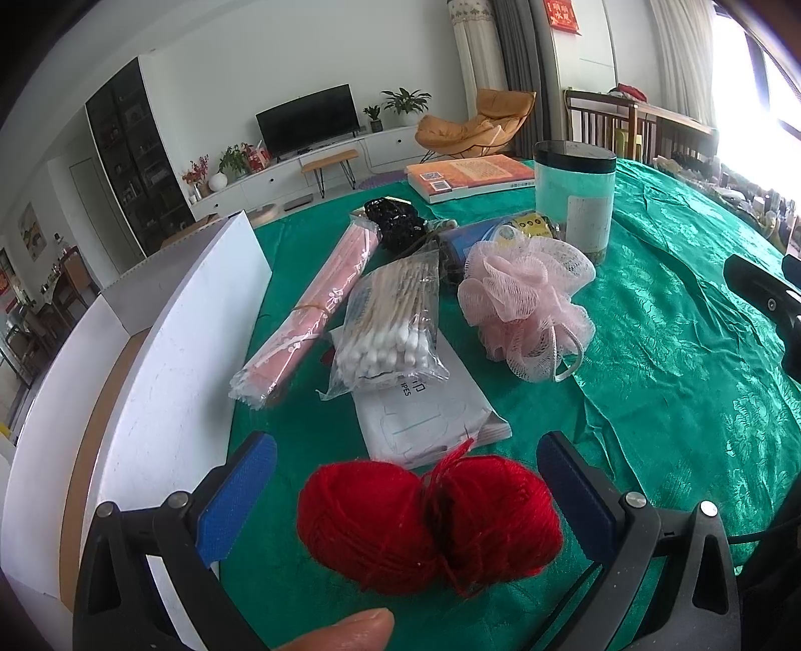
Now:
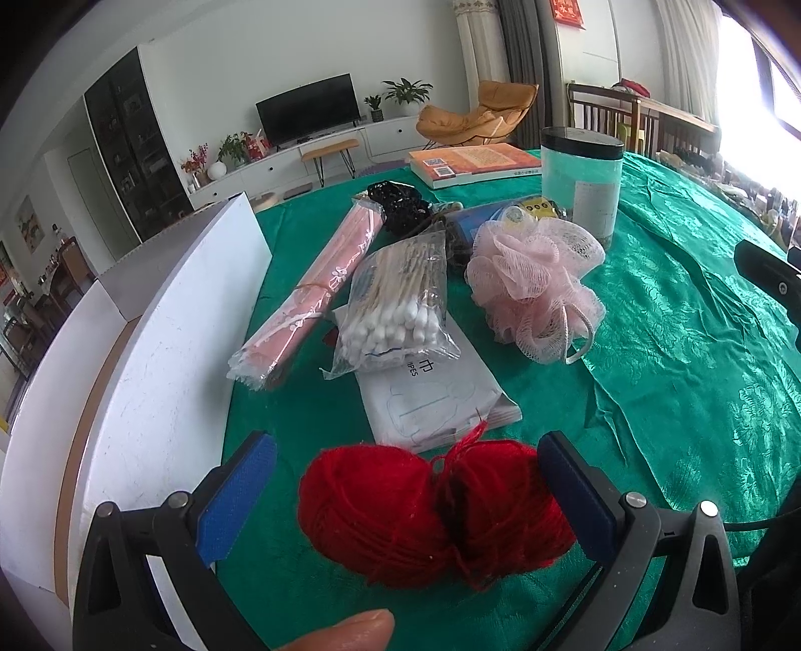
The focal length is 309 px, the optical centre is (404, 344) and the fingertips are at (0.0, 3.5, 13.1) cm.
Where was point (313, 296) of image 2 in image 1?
[310, 318]
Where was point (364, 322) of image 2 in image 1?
[358, 345]
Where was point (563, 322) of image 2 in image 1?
[552, 341]
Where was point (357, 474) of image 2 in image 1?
[351, 488]
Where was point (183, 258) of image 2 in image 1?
[185, 278]
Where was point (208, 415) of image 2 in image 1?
[211, 433]
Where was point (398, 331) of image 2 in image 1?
[390, 354]
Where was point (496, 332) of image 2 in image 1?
[488, 350]
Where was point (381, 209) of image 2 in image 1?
[377, 227]
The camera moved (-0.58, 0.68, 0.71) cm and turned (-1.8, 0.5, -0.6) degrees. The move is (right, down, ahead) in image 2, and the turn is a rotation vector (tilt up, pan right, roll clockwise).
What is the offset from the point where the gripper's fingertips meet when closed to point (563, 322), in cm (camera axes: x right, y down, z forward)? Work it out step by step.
Match in image 1: (552, 341)
Lens distortion: too large to triangulate
Depth by eye ≈ 15.3 cm
Right of the camera ≈ 8.7 cm
Down from the camera ≈ -1.2 cm
Offset = (right, down, depth) - fingertips = (8.7, -1.2, 15.3) - (0.0, 3.5, 13.1) = (8.7, -4.7, 2.2) cm
Between the fingers? no
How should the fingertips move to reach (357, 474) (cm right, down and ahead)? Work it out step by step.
Match in image 1: (351, 488)
Lens distortion: too large to triangulate
Depth by eye ≈ 10.4 cm
Right of the camera ≈ -1.7 cm
Down from the camera ≈ 4.7 cm
Offset = (right, down, depth) - fingertips = (-1.7, 4.7, 10.4) - (0.0, 3.5, 13.1) = (-1.7, 1.2, -2.7) cm
Between the fingers? maybe
